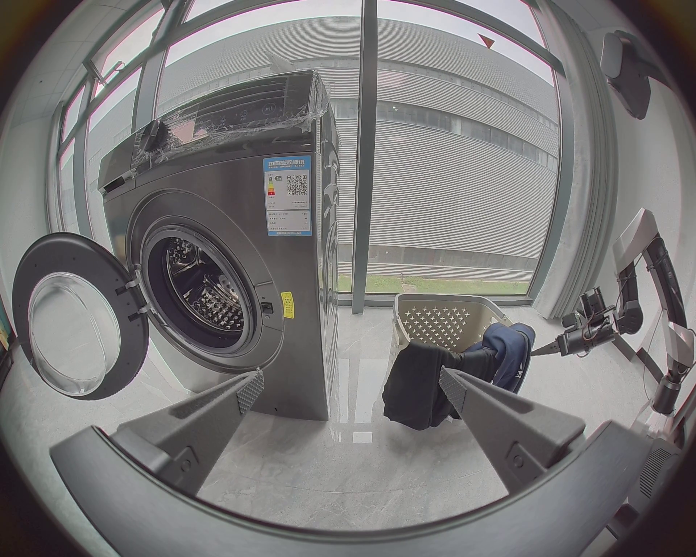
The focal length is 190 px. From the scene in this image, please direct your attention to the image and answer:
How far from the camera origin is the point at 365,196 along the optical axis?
2.662ft

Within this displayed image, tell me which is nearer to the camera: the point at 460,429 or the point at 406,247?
the point at 460,429

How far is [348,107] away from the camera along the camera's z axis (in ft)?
2.294

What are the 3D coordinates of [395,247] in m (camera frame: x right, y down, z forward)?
(0.286, -0.180, 1.083)

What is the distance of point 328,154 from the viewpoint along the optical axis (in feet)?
0.978

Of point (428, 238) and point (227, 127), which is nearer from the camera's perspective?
point (227, 127)

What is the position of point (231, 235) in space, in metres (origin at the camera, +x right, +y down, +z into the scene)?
(-0.184, -0.068, 0.267)

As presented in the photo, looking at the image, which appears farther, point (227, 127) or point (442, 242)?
point (442, 242)

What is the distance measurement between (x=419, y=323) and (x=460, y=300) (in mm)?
171

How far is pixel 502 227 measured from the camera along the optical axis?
1.003 meters

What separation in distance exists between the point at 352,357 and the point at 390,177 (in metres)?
0.914

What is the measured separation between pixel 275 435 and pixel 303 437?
0.092 m

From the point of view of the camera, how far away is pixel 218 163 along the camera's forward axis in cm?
21.2

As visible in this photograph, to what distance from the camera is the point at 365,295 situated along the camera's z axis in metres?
1.183

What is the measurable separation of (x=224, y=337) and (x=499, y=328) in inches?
29.46

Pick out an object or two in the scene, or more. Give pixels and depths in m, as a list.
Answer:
- washing machine (239, 239): 0.268 m

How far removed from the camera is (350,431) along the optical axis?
501mm

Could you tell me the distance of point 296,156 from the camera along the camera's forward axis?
0.212 meters
